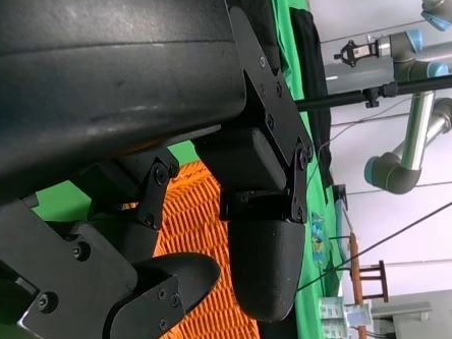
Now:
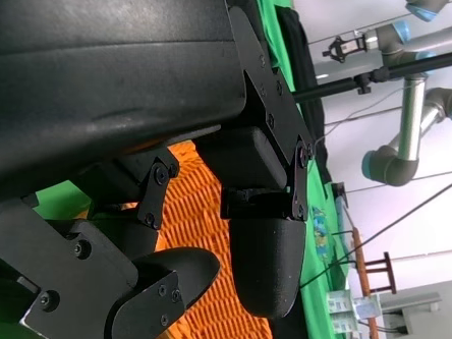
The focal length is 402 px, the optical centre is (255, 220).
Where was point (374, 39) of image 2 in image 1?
[386, 45]
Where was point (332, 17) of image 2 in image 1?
[346, 18]
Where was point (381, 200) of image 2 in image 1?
[381, 205]
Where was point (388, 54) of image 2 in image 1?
[399, 62]
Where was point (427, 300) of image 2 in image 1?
[417, 309]
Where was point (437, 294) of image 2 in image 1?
[428, 304]
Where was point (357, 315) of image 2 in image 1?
[348, 322]
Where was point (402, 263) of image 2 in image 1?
[397, 268]
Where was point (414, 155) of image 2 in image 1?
[417, 165]
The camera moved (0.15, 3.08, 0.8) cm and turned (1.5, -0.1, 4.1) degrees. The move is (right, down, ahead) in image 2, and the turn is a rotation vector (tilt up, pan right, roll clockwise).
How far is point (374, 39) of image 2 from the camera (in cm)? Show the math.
Same point in image 1: (386, 45)
Lens distortion: small
Without the rotation = (386, 45) rotated by (-1.5, 0.1, -4.1) degrees = (373, 48)
Parallax in y = 48 - 39 = 9 px, too small to triangulate
Depth ≈ 131.3 cm
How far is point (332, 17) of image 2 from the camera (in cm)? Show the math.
Same point in image 1: (346, 18)
Lens distortion: small
Without the rotation = (346, 18) rotated by (-1.5, 0.1, -4.1) degrees = (331, 25)
Parallax in y = 25 - 17 = 8 px, too small to triangulate
Depth ≈ 176.1 cm
